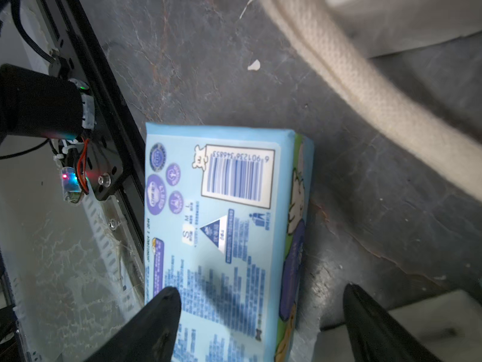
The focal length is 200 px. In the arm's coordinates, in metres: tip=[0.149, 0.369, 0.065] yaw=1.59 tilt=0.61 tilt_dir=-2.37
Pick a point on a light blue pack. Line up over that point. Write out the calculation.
Light blue pack: pixel (228, 203)
Going straight down, the gripper lands at: (262, 295)
Gap right in the picture ≈ -0.016 m
Gap up in the picture ≈ 0.039 m
Picture right, in the arm's axes = (cos(yaw), sin(yaw)) = (cos(1.59), sin(1.59)) = (-0.019, 1.000)
Picture up, in the arm's axes = (-sin(yaw), cos(yaw)) = (-1.000, -0.019)
Move = gap right * picture right + gap up * picture up = -0.016 * (-0.019, 1.000) + 0.039 * (-1.000, -0.019) = (-0.039, -0.017) m
Target = tip + move = (0.149, 0.369) + (-0.039, -0.017) = (0.110, 0.352) m
Length of the move = sqrt((-0.039)^2 + (-0.017)^2) = 0.043 m
Lined up to begin with (within 0.02 m)? 0.043 >= 0.02, so no
